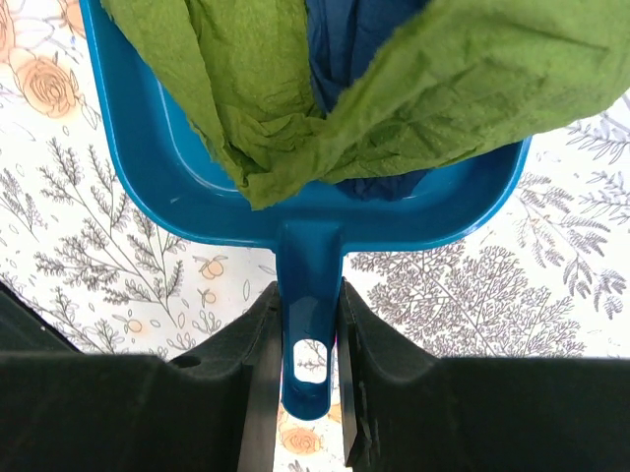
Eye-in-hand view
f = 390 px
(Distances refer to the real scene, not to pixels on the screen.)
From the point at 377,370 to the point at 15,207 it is 232 mm.
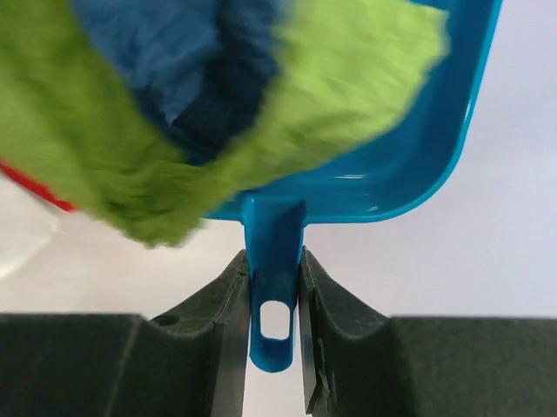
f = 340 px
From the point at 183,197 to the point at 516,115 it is 250 mm.
